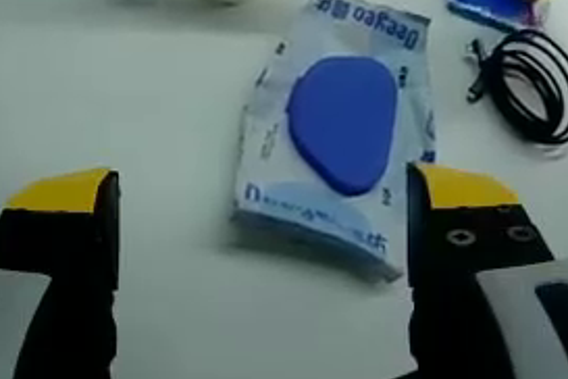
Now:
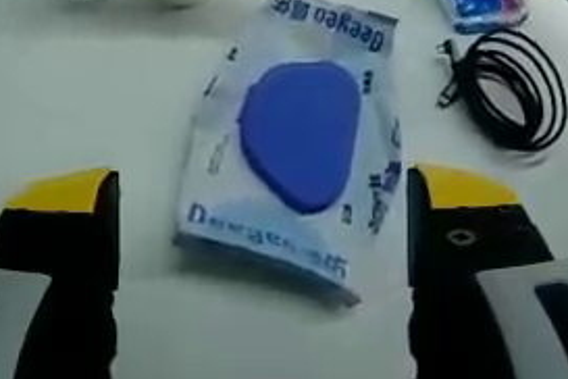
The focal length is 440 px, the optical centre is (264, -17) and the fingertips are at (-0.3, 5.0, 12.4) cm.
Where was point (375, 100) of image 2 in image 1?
[410, 94]
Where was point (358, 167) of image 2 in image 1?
[396, 155]
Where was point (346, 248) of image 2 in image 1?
[386, 228]
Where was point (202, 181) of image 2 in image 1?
[255, 164]
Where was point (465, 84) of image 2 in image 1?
[491, 81]
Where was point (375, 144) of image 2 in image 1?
[411, 134]
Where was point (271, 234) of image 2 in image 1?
[320, 212]
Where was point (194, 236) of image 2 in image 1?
[251, 212]
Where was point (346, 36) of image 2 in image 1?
[383, 34]
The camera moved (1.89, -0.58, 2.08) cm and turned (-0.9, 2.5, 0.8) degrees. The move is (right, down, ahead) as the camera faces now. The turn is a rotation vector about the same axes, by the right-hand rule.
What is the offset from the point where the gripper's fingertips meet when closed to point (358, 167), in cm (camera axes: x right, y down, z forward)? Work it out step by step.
Match in image 1: (396, 155)
Lens distortion: significant, but it mostly cancels in the depth
Without the rotation = (396, 155) rotated by (0.9, -2.5, -0.8) degrees = (377, 143)
Parallax in y = 143 - 167 = -24 px
Pixels from centre = 143 - (-17) = 160 px
Depth = (focal length * move down - pixels from centre * move ahead) / parallax = (440 * (-0.58) - 160 * 2.08) / (-24) = (-255.2 - 332.8) / (-24) = -588 / (-24) = 24.5 cm
Right of the camera ≈ 5.7 cm
Down from the camera ≈ 11.1 cm
Offset = (right, down, depth) - fingertips = (5.7, 11.1, 24.5) - (-0.3, 5.0, 12.4) = (6.0, 6.1, 12.1) cm
Between the fingers? no
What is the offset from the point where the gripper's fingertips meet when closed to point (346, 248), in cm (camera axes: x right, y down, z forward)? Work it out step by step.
Match in image 1: (386, 228)
Lens distortion: too large to triangulate
Depth by eye ≈ 20.4 cm
Right of the camera ≈ 4.4 cm
Down from the camera ≈ 14.4 cm
Offset = (right, down, depth) - fingertips = (4.4, 14.4, 20.4) - (-0.3, 5.0, 12.4) = (4.7, 9.4, 8.0) cm
Between the fingers? no
